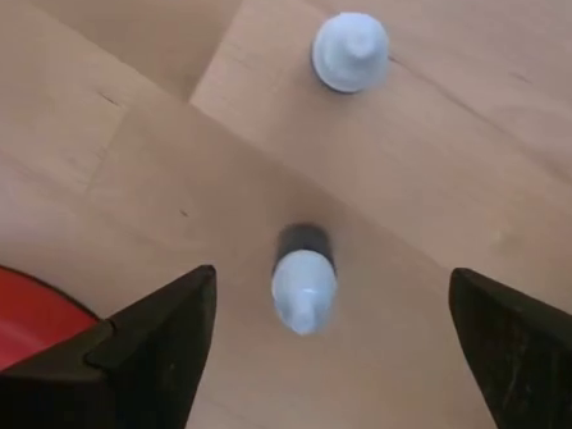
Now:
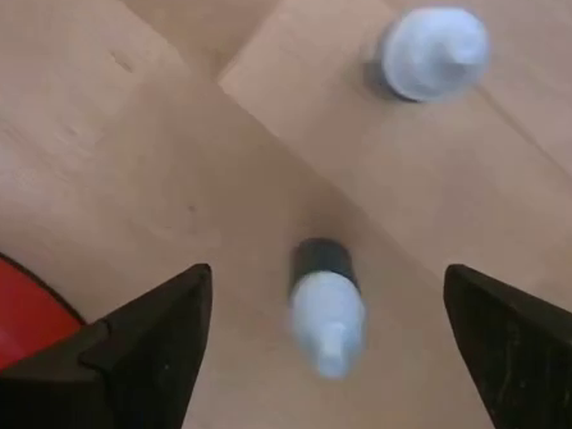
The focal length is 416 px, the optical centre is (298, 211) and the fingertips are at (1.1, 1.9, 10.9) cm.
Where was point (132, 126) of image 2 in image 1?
[124, 150]
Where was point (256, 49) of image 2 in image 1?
[217, 67]
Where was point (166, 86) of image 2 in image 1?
[148, 112]
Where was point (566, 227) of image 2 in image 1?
[519, 183]
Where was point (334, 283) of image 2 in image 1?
[308, 258]
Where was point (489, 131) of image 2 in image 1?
[432, 107]
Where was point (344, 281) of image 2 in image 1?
[316, 256]
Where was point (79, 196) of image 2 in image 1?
[87, 216]
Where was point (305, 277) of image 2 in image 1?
[284, 257]
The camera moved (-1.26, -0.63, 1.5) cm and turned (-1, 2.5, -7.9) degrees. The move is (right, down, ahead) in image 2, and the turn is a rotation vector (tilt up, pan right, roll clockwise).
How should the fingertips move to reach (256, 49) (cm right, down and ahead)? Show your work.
In image 1: (217, 67)
Lens distortion: small
Corrected for the turn = (217, 67) rotated by (1, -2.5, 7.9) degrees = (219, 46)
Disparity in x = 219 - 256 = -37 px
Pixels from centre = 219 - 298 = -79 px
Depth = (focal length * move right - pixels from centre * move ahead) / disparity = (416 * (-1.26) - (-79) * 1.5) / (-37) = (-524.16 - (-118.5)) / (-37) = -405.66 / (-37) = 11.0 cm
Right of the camera = (x - centre x) * depth / focal length = (256 - 298) * 11.0 / 416 = -1.1 cm
Down from the camera = (y - centre y) * depth / focal length = (49 - 211) * 11.0 / 416 = -4.3 cm
Offset = (right, down, depth) - fingertips = (-1.1, -4.3, 11.0) - (1.1, 1.9, 10.9) = (-2.2, -6.2, 0.1) cm
Between the fingers? no
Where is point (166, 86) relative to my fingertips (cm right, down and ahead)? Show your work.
In image 1: (148, 112)
Lens distortion: small
Corrected for the turn = (148, 112) rotated by (1, -2.5, 7.9) degrees = (142, 81)
Disparity in x = 142 - 166 = -24 px
Pixels from centre = 142 - 298 = -156 px
Depth = (focal length * move right - pixels from centre * move ahead) / disparity = (416 * (-1.26) - (-156) * 1.5) / (-24) = (-524.16 - (-234)) / (-24) = -290.16 / (-24) = 12.1 cm
Right of the camera = (x - centre x) * depth / focal length = (166 - 298) * 12.1 / 416 = -3.8 cm
Down from the camera = (y - centre y) * depth / focal length = (86 - 211) * 12.1 / 416 = -3.6 cm
Offset = (right, down, depth) - fingertips = (-3.8, -3.6, 12.1) - (1.1, 1.9, 10.9) = (-4.9, -5.5, 1.2) cm
Between the fingers? no
